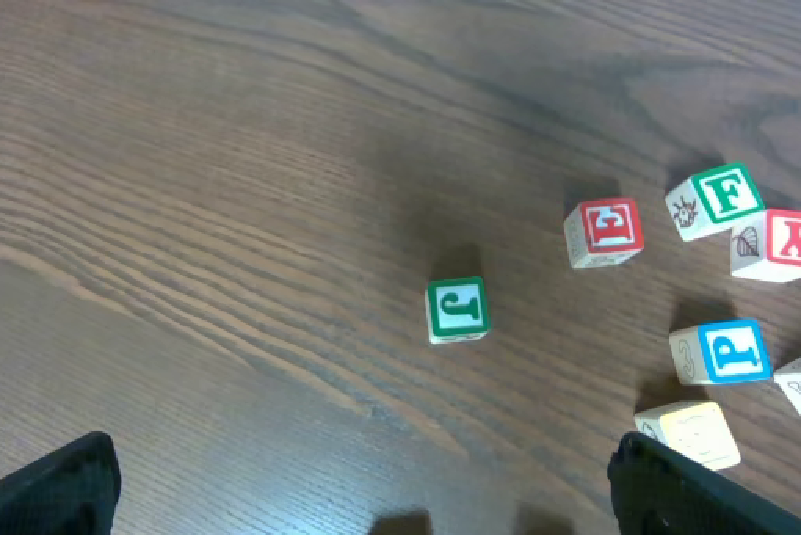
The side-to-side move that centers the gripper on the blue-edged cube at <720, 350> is 18.1 centimetres to the right.
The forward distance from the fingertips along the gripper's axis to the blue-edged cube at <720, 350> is 14.2 centimetres.
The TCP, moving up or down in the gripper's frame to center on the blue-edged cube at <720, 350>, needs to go 6.9 centimetres down.
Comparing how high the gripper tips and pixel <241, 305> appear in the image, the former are lower.
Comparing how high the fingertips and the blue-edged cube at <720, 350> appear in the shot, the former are lower.
